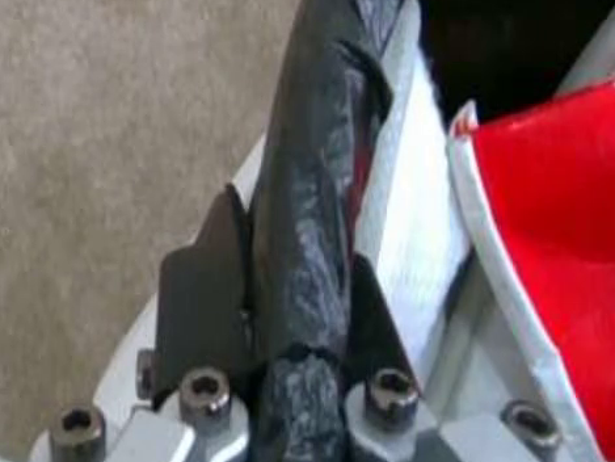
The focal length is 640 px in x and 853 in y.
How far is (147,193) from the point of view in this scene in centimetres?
52.3

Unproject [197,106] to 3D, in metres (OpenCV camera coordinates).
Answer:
(-0.100, -0.084, 0.574)

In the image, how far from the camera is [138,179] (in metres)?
0.524

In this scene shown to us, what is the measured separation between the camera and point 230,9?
630 millimetres

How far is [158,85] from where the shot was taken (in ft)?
1.848

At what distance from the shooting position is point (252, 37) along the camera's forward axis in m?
0.628

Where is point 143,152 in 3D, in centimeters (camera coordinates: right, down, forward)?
(-14.0, -5.0, 53.4)

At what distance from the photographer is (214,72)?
1.952ft

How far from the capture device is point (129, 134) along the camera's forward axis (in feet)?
1.754

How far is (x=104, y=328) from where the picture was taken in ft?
1.536

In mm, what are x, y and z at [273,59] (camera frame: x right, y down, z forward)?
(-35, -125, 628)

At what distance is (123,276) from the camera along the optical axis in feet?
1.606

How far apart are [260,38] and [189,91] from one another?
93 millimetres
